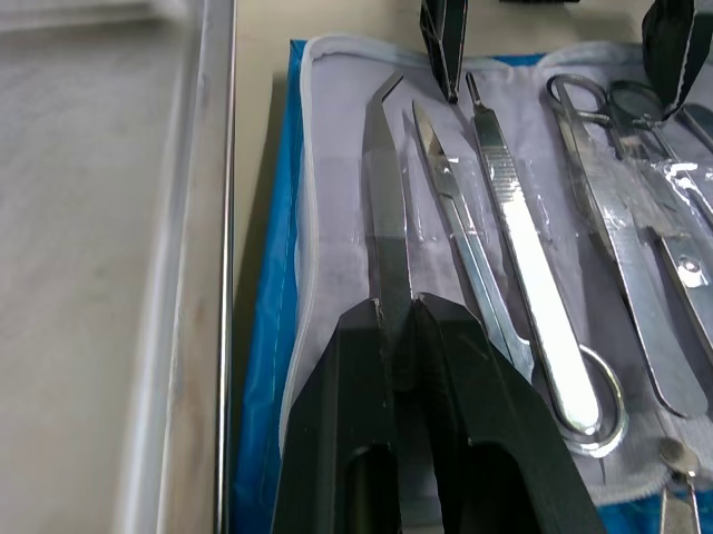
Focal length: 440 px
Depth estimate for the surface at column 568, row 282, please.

11.1 cm

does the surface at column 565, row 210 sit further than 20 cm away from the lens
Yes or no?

no

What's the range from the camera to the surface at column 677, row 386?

9.3 cm

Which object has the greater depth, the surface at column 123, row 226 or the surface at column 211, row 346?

the surface at column 123, row 226

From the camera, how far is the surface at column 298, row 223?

11.8 cm

